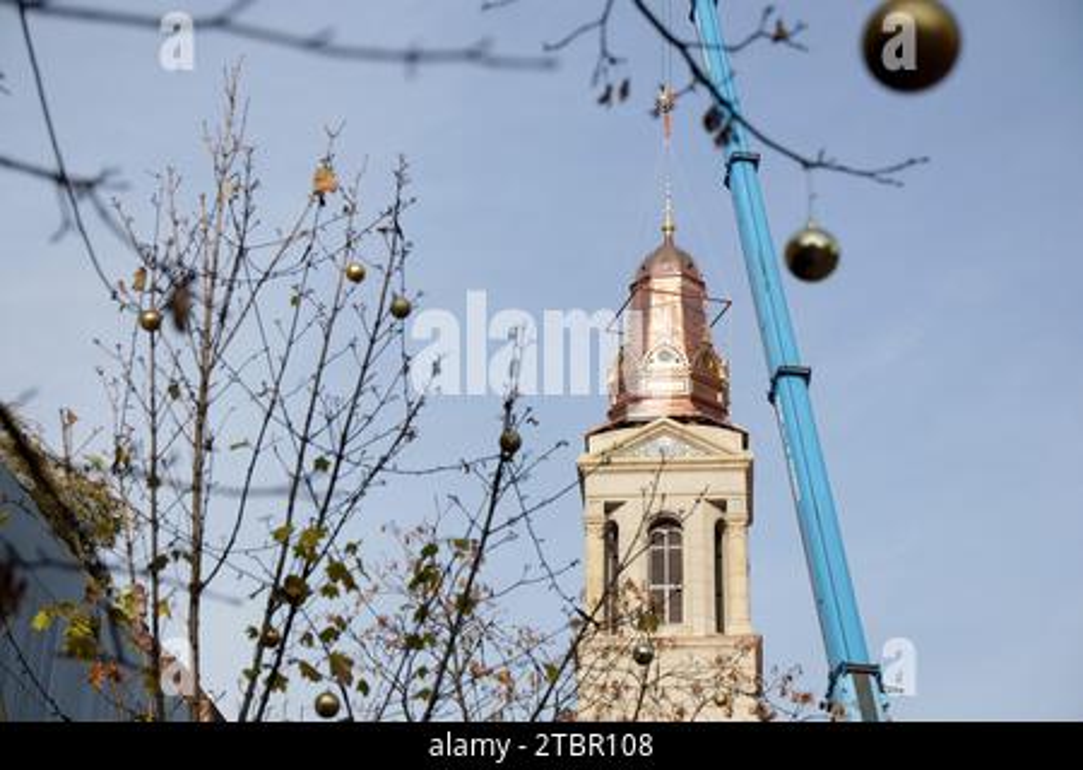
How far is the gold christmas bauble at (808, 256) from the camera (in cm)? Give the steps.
Edges: (812, 221), (812, 283)
Real size ≈ 15.3 cm
Size in the image = 283 - 221 = 62 px
Focal length ≈ 3030 px
Distance = focal length · real size / size in the image = 3030 · 15.3 / 62 = 747.7 cm
